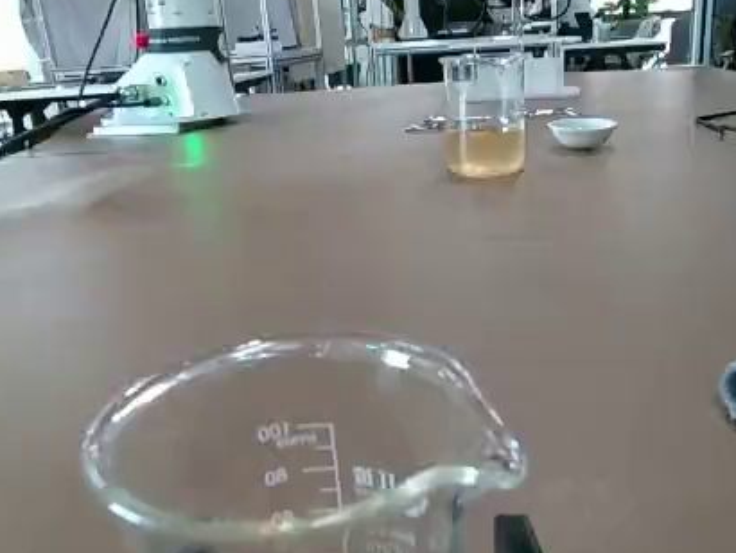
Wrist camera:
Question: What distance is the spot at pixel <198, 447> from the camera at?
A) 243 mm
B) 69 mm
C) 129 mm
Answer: C

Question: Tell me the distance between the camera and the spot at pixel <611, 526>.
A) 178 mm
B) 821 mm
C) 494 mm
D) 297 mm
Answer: A

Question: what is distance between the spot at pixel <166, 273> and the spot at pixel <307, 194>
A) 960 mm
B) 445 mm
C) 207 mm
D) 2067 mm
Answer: C

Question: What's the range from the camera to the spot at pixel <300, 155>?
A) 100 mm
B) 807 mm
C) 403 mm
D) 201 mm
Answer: B

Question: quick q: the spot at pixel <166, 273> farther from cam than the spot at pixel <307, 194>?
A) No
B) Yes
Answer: A

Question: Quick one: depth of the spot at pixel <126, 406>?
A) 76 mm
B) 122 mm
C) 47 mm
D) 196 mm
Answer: B

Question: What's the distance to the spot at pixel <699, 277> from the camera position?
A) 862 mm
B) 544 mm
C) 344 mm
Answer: C

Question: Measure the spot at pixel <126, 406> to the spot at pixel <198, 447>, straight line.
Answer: 16 mm

